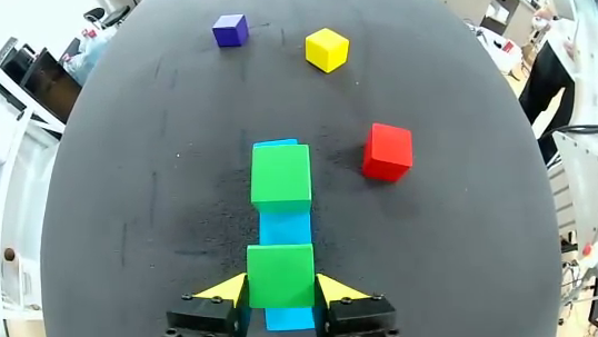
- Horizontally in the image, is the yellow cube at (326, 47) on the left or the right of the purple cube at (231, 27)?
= right
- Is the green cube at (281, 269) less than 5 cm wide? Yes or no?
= Yes
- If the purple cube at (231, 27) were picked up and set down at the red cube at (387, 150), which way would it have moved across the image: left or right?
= right
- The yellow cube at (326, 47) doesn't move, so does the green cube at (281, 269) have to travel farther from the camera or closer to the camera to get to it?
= farther
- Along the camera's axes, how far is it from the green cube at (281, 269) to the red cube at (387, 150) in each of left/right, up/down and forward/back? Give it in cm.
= right by 7.2, up by 6.2, forward by 4.8
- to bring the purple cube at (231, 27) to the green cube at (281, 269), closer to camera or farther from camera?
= closer
